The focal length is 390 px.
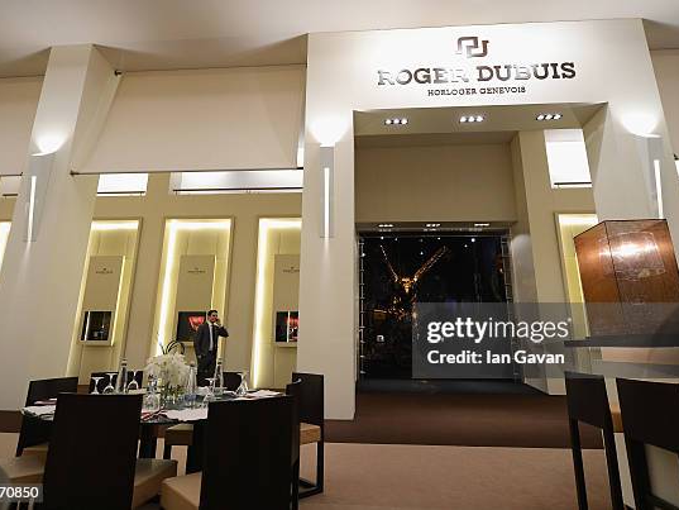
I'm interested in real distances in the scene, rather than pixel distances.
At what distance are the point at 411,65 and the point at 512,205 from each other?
4024 millimetres

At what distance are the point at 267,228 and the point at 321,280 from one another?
390 cm

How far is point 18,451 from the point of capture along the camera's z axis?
251 cm

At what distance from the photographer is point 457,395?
7068 mm

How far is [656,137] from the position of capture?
4691mm

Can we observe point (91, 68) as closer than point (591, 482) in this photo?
No

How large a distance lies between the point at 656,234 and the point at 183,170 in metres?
5.92

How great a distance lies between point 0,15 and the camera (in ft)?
17.9

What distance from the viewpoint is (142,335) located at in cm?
774

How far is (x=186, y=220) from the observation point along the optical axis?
8.34m

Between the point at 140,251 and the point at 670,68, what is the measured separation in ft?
31.7

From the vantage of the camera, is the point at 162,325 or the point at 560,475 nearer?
the point at 560,475

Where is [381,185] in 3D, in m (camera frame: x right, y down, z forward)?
(0.90, -1.49, 8.30)

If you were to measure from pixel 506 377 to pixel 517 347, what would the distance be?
3.45ft

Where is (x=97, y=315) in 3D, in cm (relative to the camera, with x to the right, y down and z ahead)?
(-500, 126, 807)

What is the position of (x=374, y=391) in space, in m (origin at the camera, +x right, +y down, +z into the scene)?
(0.68, 2.62, 7.41)

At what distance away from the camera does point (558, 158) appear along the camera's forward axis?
788 cm

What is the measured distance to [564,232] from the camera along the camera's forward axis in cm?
751

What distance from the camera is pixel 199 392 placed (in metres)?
2.92

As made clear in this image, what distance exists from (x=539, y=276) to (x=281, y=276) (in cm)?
496

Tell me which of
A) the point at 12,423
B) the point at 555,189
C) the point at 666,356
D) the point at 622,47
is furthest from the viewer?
the point at 555,189

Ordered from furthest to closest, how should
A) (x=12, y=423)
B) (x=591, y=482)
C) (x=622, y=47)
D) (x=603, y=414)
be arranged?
(x=622, y=47)
(x=12, y=423)
(x=591, y=482)
(x=603, y=414)

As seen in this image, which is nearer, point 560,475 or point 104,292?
point 560,475
